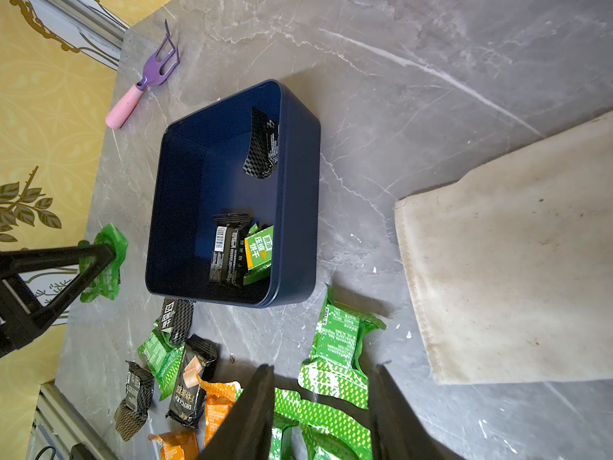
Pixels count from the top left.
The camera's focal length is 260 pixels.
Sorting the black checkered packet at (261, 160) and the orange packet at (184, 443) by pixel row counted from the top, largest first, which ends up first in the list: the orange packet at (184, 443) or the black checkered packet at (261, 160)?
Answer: The orange packet.
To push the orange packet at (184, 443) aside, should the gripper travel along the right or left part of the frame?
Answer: Left.
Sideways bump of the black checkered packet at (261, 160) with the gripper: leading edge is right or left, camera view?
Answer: Left.
